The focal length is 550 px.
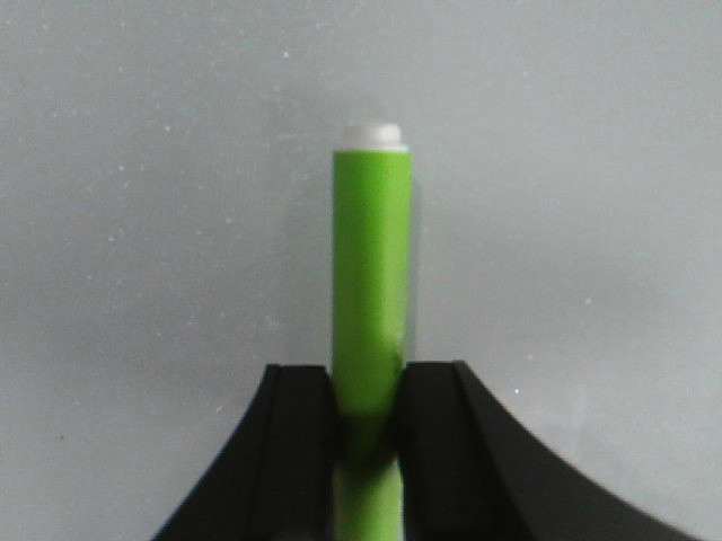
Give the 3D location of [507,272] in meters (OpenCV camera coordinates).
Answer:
(0.033, 0.003, 0.124)

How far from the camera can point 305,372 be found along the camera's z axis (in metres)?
0.100

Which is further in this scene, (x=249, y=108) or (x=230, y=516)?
(x=249, y=108)

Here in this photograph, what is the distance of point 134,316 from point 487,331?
8.0 cm

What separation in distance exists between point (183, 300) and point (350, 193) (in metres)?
0.051

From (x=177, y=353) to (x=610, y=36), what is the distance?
0.116 meters

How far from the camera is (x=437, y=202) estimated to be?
0.122 metres

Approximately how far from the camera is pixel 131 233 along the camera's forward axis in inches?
4.85

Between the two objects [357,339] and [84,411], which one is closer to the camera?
[357,339]

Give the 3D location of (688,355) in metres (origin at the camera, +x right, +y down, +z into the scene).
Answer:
(0.075, 0.022, 0.127)

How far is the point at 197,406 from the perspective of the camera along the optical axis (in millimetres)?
129

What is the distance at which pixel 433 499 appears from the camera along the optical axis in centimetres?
7.7

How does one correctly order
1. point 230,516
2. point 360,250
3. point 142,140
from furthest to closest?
point 142,140 → point 360,250 → point 230,516

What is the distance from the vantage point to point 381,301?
10.1 centimetres

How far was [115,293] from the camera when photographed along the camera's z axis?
0.411ft

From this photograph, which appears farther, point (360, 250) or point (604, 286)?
point (604, 286)

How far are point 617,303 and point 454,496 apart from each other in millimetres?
72

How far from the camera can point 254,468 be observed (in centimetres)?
7.4

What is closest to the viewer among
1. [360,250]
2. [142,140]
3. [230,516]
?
[230,516]

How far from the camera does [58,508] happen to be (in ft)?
0.438

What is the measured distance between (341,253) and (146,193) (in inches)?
1.93

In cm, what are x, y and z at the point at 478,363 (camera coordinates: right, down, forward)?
(2.8, 2.4, 12.7)

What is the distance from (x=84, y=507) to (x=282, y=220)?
84 mm
